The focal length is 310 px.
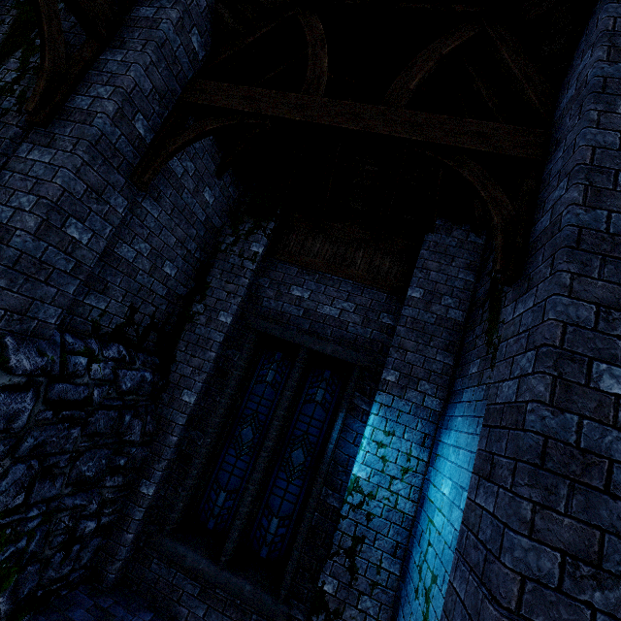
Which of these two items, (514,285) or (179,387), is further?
(179,387)

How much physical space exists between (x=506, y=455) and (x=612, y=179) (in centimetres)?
216

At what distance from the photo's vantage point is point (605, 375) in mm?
1908

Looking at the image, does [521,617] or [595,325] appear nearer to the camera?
[521,617]

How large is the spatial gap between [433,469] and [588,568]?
3094 millimetres

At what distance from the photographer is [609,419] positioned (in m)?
1.83

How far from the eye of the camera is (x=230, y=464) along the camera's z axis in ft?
18.0

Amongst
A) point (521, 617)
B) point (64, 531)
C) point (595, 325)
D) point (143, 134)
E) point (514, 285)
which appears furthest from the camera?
point (64, 531)

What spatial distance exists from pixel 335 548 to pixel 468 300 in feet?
14.0

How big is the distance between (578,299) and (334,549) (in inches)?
172

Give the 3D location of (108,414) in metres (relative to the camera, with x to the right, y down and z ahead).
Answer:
(-2.87, 1.48, 4.40)

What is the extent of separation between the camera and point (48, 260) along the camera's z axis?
10.5 ft

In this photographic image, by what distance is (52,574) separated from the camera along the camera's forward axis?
13.2 feet

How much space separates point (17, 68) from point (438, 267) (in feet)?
21.0

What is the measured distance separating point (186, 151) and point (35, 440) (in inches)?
171

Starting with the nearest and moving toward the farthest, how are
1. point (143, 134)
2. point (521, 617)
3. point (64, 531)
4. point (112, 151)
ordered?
point (521, 617) < point (112, 151) < point (143, 134) < point (64, 531)

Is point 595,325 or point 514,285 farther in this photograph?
point 514,285

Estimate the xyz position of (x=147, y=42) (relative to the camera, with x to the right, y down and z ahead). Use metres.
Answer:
(-1.90, -3.11, 3.60)

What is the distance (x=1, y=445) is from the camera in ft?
9.96

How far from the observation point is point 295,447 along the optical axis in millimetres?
5426

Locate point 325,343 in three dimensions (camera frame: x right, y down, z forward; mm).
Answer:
(263, 569, 5434)

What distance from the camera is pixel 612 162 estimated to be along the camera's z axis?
234cm

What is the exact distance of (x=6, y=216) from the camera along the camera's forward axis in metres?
3.04
